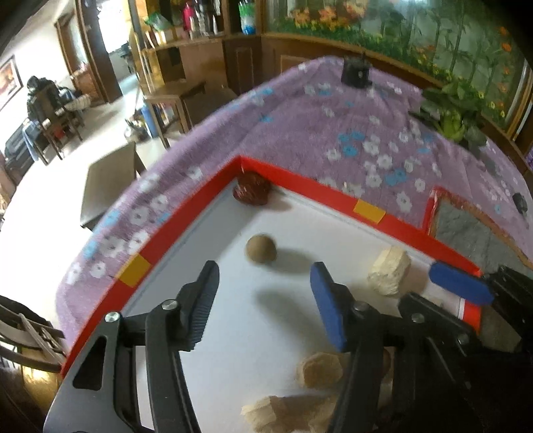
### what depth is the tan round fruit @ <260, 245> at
~14 cm.

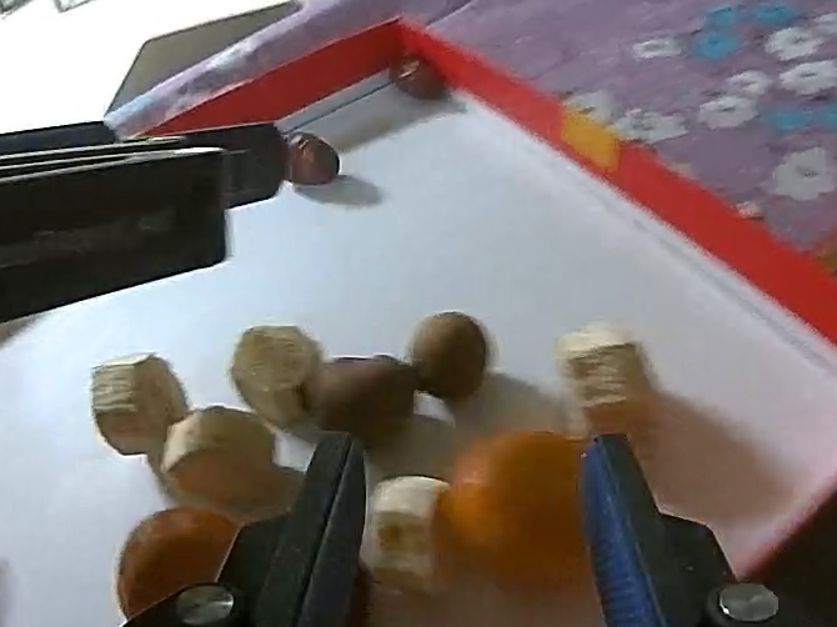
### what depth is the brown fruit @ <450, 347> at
~19 cm.

